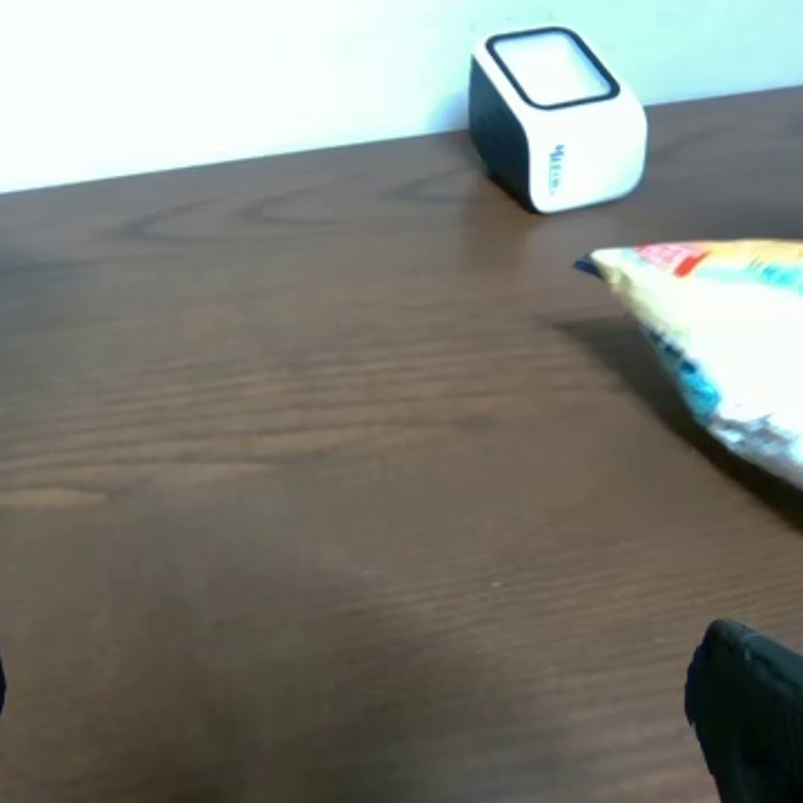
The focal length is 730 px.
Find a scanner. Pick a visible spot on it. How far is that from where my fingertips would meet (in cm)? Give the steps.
Where the fingertips would meet: at (331, 659), depth ≈ 9.5 cm
Scanner: at (558, 112), depth ≈ 44.7 cm
Ahead = object depth - fingertip depth = 44.7 - 9.5 = 35.2 cm
Right of the fingertips ≈ 13.8 cm
Down from the fingertips ≈ -21.4 cm
Total distance = √(ahead² + right² + down²) = √(35.2² + 13.8² + (-21.4)²) = 43.4 cm
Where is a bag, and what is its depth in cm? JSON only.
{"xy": [759, 360], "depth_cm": 27.1}
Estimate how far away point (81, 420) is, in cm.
35.7
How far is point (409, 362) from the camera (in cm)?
37.6
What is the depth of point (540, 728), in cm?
23.2
